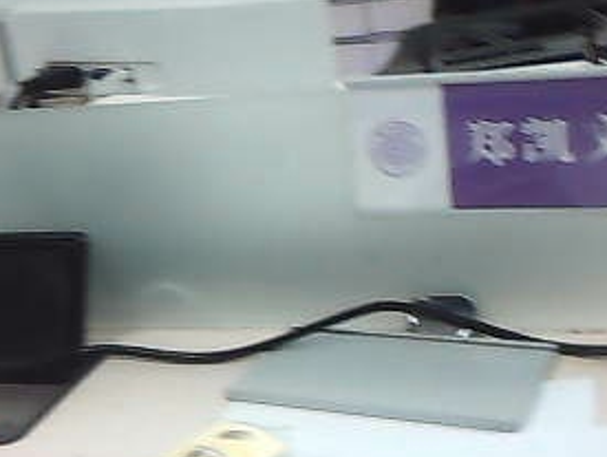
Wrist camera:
In this picture, how far from the camera is pixel <43, 129>?
0.691m

Which lies at the greater depth: pixel <186, 27> or pixel <393, 179>?
pixel <186, 27>

Pixel <43, 129> to pixel <455, 232>, how far?
0.289m

Please tell me the depth of pixel <294, 193> as seen from the camera.
0.651m

Estimate how far pixel <259, 294> lies from pixel <78, 316> in the physical scene.
0.125m

